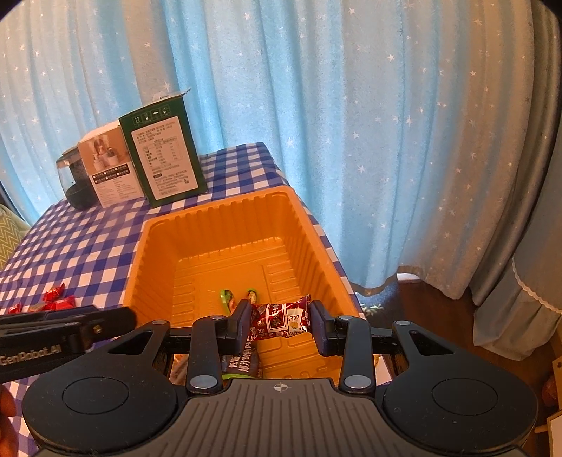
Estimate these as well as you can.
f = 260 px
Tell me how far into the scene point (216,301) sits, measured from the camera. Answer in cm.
Point (216,301) sits about 30.6 cm away.
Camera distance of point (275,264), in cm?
Roughly 34.1 cm.
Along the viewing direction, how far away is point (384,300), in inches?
Roughly 44.5 in.
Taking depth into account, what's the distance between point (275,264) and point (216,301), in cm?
The distance is about 8.9 cm.
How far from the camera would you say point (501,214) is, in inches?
Maybe 28.2 in.
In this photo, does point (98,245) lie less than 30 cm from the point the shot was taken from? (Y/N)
N.
